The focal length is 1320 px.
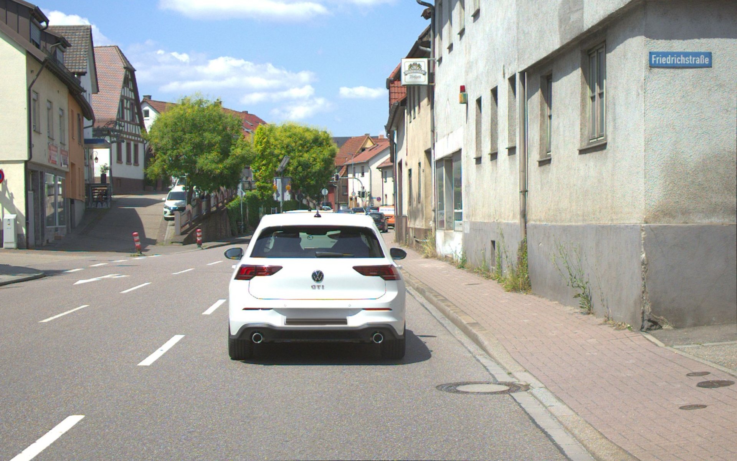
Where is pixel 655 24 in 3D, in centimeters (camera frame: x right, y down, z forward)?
(291, -201, 1321)

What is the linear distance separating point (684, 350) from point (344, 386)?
3.45 meters

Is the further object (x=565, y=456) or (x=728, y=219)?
(x=728, y=219)

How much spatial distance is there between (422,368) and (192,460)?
15.9 ft

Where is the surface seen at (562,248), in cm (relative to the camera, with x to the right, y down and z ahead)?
(268, 31, 1797)

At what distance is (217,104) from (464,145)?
3774cm

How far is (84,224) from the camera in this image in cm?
6318

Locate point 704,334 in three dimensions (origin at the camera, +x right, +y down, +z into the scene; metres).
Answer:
(3.38, 1.07, 13.12)

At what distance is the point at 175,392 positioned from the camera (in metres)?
10.9

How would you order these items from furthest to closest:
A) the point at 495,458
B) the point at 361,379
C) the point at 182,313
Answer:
the point at 182,313 > the point at 361,379 > the point at 495,458

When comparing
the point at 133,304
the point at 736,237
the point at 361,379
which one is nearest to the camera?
the point at 361,379

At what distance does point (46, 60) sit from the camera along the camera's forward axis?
48743 millimetres

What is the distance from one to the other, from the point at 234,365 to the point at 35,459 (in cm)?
489

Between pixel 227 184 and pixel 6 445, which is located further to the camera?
pixel 227 184

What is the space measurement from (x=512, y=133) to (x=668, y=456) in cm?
1595

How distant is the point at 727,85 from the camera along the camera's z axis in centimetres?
1324

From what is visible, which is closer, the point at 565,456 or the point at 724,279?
the point at 565,456

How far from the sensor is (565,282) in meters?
17.7

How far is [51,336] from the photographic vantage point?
596 inches

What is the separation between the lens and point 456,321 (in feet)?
58.8

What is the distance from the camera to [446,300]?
20169 mm

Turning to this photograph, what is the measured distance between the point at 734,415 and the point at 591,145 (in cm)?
769

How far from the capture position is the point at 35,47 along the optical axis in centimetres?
4695
